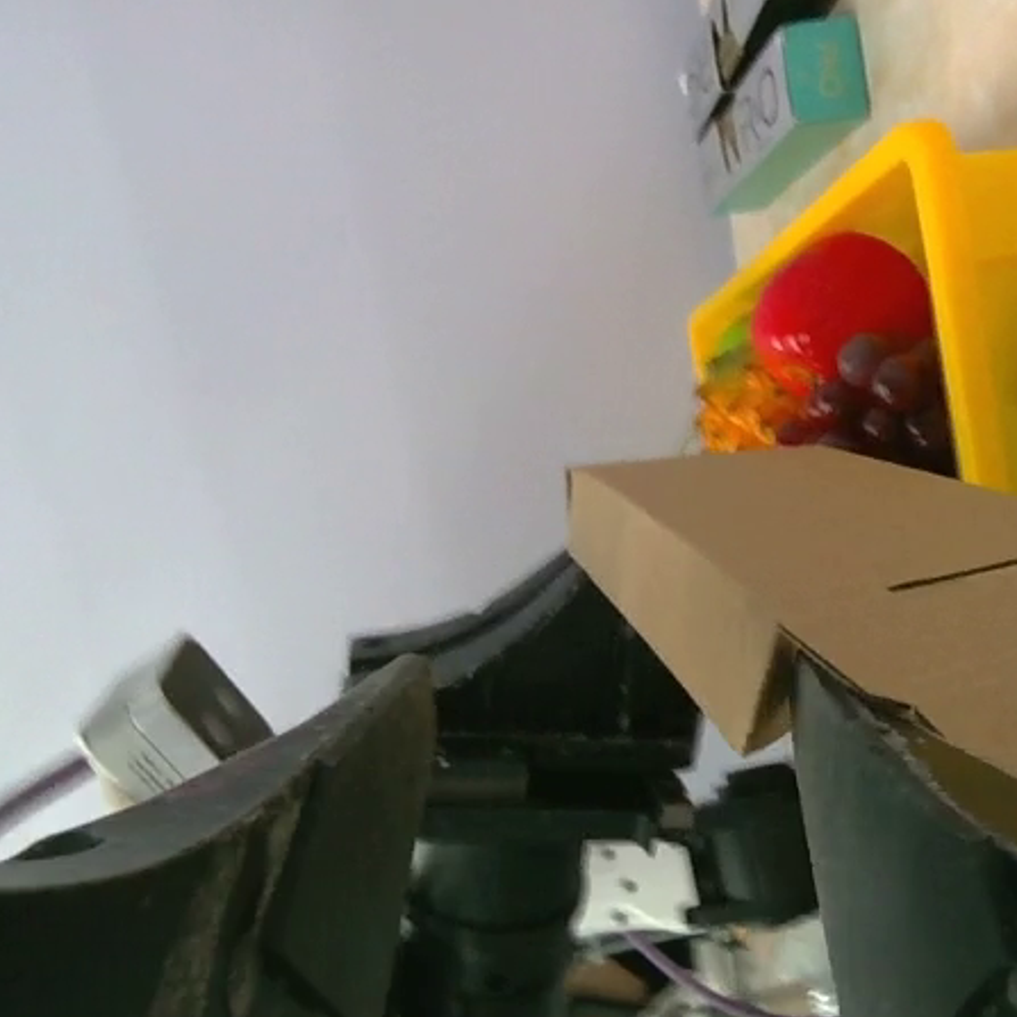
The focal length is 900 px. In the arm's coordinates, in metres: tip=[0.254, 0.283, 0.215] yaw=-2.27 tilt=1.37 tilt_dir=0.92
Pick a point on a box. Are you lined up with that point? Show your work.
Box: at (801, 96)
Going straight down, the gripper lands at: (1012, 600)
Gap right in the picture ~ -0.339 m
Gap up in the picture ~ -0.080 m (measured parallel to the ground, though from here the point appears above the landing spot)
Picture right, in the arm's axes = (cos(yaw), sin(yaw)) = (cos(-2.27), sin(-2.27)) = (-0.644, -0.765)
Picture up, in the arm's axes = (-sin(yaw), cos(yaw)) = (0.765, -0.644)
Move = gap right * picture right + gap up * picture up = -0.339 * (-0.644, -0.765) + (-0.080) * (0.765, -0.644) = (0.157, 0.311) m
Goal = tip + move = (0.254, 0.283) + (0.157, 0.311) = (0.411, 0.594) m
Length of the move = sqrt(0.157**2 + 0.311**2) = 0.348 m
Lined up (within 0.02 m)? 0.348 >= 0.02, so no
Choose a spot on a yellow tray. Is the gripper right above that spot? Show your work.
Yellow tray: at (988, 221)
Going straight down, the gripper lands at: (1012, 600)
Gap right in the picture ~ -0.163 m
Gap up in the picture ~ -0.036 m (measured parallel to the ground, though from here the point appears above the landing spot)
Picture right, in the arm's axes = (cos(yaw), sin(yaw)) = (cos(-2.27), sin(-2.27)) = (-0.644, -0.765)
Picture up, in the arm's axes = (-sin(yaw), cos(yaw)) = (0.765, -0.644)
Move = gap right * picture right + gap up * picture up = -0.163 * (-0.644, -0.765) + (-0.036) * (0.765, -0.644) = (0.077, 0.148) m
Goal = tip + move = (0.254, 0.283) + (0.077, 0.148) = (0.331, 0.431) m
Length of the move = sqrt(0.077**2 + 0.148**2) = 0.167 m
Lined up (within 0.02 m)? 0.167 >= 0.02, so no
